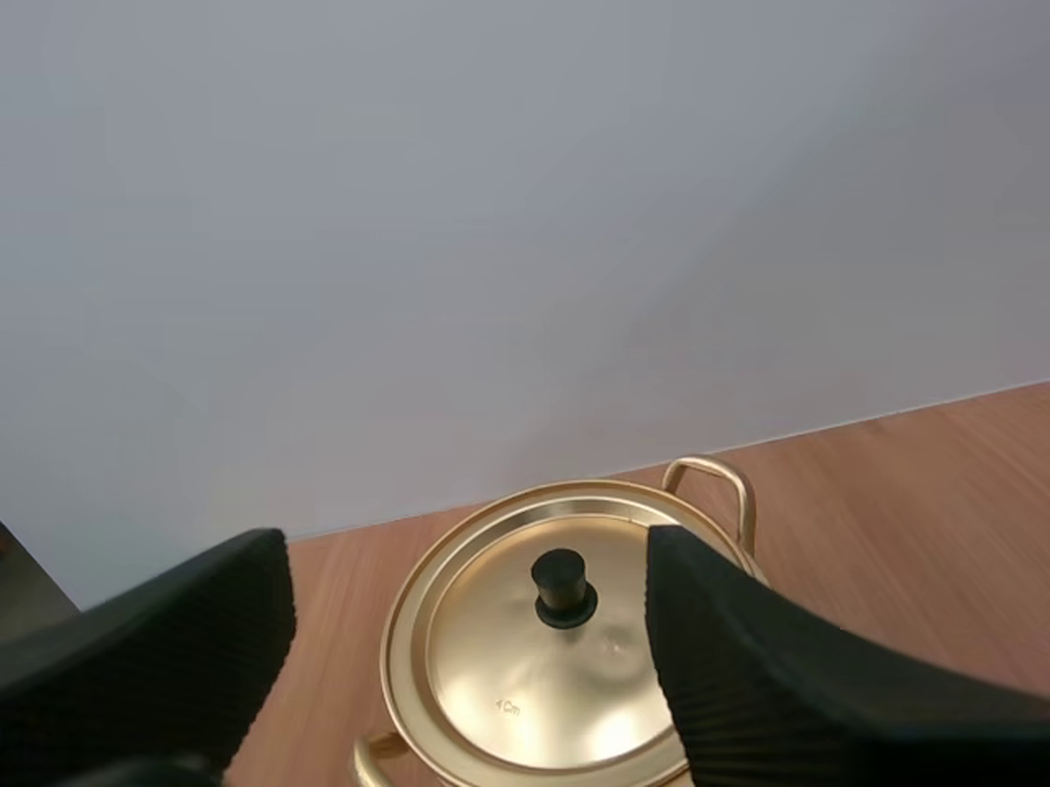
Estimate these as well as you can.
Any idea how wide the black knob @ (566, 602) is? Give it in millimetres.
Looks like 23 millimetres.
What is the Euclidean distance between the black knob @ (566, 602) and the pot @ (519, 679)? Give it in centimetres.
My estimate is 3.6 centimetres.
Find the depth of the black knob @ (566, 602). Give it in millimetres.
It's roughly 267 millimetres from the lens.
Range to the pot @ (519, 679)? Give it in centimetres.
Close to 25.5 centimetres.
